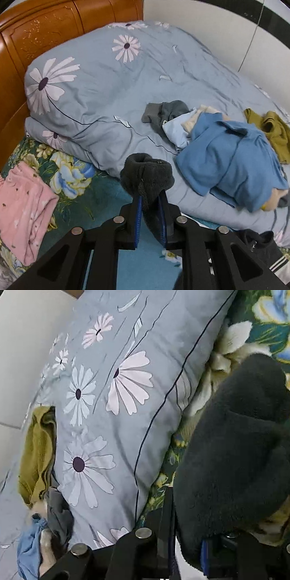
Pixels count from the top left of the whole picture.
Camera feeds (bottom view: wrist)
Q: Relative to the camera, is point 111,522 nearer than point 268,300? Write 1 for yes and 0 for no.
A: 0
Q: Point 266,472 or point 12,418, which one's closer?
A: point 266,472
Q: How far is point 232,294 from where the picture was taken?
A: 25.2 centimetres
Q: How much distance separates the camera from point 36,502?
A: 55.9 centimetres
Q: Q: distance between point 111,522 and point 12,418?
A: 138.4 centimetres
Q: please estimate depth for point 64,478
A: 45.5 centimetres
